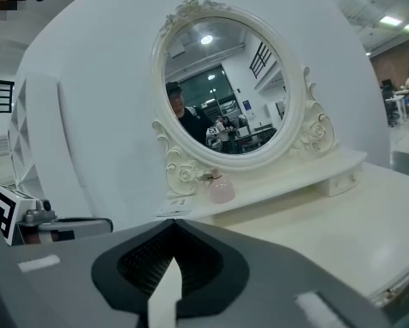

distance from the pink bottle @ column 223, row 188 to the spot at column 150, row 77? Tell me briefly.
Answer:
0.485 m or so.
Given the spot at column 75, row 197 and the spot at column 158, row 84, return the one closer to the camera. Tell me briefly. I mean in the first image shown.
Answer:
the spot at column 158, row 84
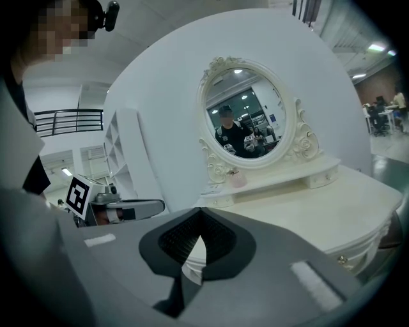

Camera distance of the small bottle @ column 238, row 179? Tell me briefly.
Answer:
Depth: 0.467 m.
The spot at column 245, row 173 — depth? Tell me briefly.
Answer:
Approximately 0.528 m.
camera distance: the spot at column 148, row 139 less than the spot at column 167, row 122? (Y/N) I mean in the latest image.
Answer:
N
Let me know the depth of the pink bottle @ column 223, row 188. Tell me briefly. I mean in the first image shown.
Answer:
0.391 m from the camera.
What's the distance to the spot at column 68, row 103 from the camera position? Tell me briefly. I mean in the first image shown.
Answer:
I'd estimate 0.503 m.
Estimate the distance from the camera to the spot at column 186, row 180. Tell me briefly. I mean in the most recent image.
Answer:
0.775 m from the camera.
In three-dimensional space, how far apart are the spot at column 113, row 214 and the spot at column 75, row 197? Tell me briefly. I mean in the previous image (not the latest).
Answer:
I'd say 0.287 m.
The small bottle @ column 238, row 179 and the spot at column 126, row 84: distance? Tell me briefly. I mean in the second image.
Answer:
They're about 1.954 m apart.
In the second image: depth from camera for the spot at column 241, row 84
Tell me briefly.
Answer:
About 0.457 m.
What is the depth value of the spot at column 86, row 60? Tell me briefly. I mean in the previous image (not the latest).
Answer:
Somewhere near 0.425 m.
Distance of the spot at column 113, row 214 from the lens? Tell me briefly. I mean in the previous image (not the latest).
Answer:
Around 0.615 m.
